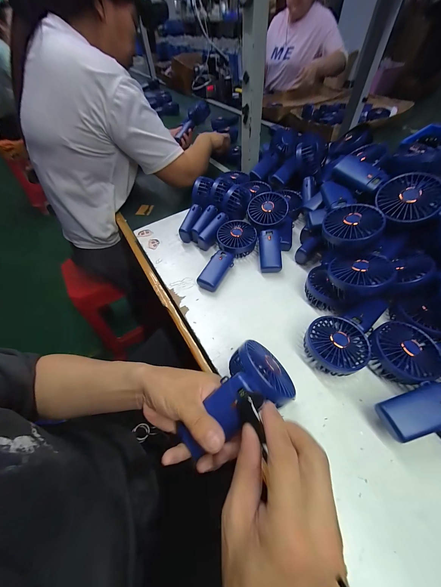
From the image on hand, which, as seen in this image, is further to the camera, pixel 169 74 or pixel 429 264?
pixel 169 74

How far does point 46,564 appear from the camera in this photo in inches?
7.70

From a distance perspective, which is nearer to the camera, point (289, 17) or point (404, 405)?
point (404, 405)

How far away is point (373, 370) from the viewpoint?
329 mm

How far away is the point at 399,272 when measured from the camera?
344 millimetres

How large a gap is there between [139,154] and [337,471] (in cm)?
75.0

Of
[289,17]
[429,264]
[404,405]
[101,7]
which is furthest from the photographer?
[289,17]

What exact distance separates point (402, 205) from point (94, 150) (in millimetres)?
672

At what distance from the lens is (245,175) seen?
629 mm

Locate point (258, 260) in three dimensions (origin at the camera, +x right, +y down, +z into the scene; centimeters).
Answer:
(8.3, -7.2, 47.2)

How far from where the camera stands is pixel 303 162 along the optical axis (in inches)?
20.56

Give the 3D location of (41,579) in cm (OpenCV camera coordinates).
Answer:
(-15.7, 25.1, 18.8)

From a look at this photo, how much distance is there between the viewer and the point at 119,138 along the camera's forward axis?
1.764 feet

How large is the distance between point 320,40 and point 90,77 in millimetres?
1702

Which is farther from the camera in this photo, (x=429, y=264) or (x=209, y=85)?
(x=209, y=85)

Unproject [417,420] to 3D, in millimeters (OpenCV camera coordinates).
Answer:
(232, 150, 252)

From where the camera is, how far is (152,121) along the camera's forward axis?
535 mm

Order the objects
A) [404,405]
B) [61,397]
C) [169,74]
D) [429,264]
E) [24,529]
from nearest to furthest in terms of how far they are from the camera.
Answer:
[24,529]
[404,405]
[61,397]
[429,264]
[169,74]

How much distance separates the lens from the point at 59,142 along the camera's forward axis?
0.51 meters

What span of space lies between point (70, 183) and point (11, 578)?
699 millimetres

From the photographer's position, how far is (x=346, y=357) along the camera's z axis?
30.7cm

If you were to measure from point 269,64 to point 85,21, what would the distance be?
151.3 centimetres

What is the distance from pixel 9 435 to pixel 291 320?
1.304 ft
